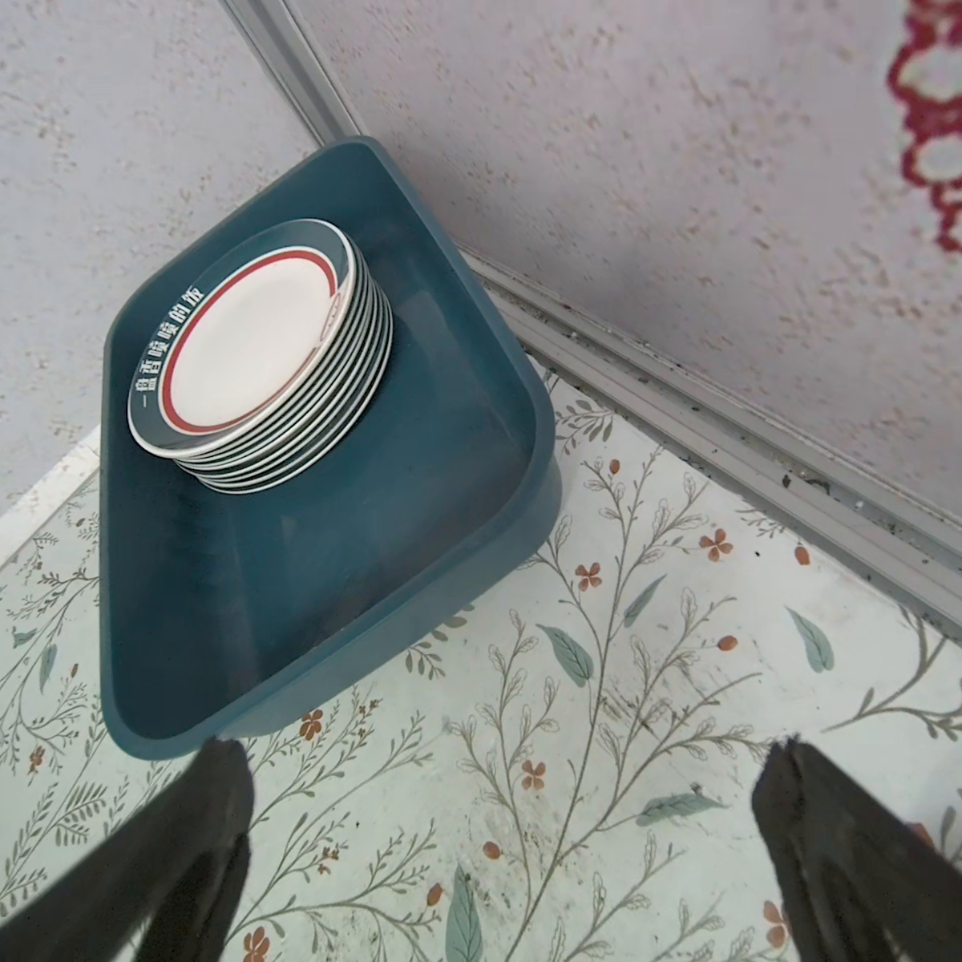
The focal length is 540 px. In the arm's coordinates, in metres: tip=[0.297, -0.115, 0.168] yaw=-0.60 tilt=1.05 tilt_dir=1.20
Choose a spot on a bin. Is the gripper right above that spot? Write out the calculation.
Bin: pixel (337, 532)
Where the gripper would land: (653, 794)
Gap right in the picture ≈ -0.175 m
Gap up in the picture ≈ 0.135 m
Picture right, in the arm's axes = (cos(yaw), sin(yaw)) = (cos(-0.60), sin(-0.60)) = (0.825, -0.565)
Picture up, in the arm's axes = (-sin(yaw), cos(yaw)) = (0.565, 0.825)
Move = gap right × picture right + gap up × picture up = -0.175 × (0.825, -0.565) + 0.135 × (0.565, 0.825) = (-0.068, 0.210) m
Target = tip + move = (0.297, -0.115) + (-0.068, 0.210) = (0.229, 0.095) m
Distance to move = √((-0.068)² + 0.210²) = 0.221 m
Lined up (within 0.02 m)? 0.221 ≥ 0.02, so no
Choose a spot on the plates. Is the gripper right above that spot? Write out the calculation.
Plates: pixel (260, 351)
Where the gripper would land: (653, 794)
Gap right in the picture ≈ -0.227 m
Gap up in the picture ≈ 0.253 m
Picture right, in the arm's axes = (cos(yaw), sin(yaw)) = (cos(-0.60), sin(-0.60)) = (0.825, -0.565)
Picture up, in the arm's axes = (-sin(yaw), cos(yaw)) = (0.565, 0.825)
Move = gap right × picture right + gap up × picture up = -0.227 × (0.825, -0.565) + 0.253 × (0.565, 0.825) = (-0.044, 0.337) m
Target = tip + move = (0.297, -0.115) + (-0.044, 0.337) = (0.253, 0.222) m
Distance to move = √((-0.044)² + 0.337²) = 0.340 m
Lined up (within 0.02 m)? 0.340 ≥ 0.02, so no
